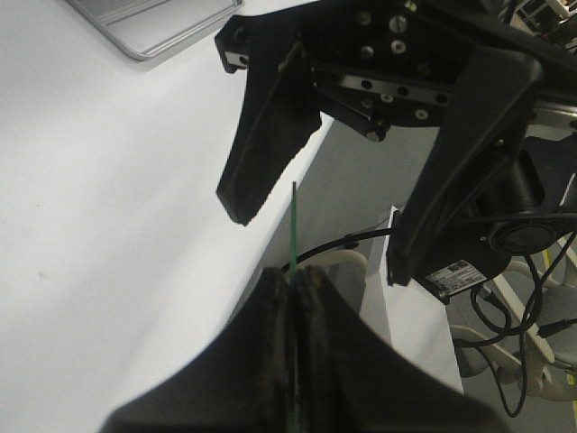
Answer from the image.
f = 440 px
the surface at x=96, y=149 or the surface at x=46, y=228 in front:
surface at x=46, y=228
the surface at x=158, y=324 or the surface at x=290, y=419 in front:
surface at x=290, y=419
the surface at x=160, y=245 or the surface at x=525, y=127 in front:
surface at x=525, y=127
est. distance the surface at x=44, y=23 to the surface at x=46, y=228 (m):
0.183
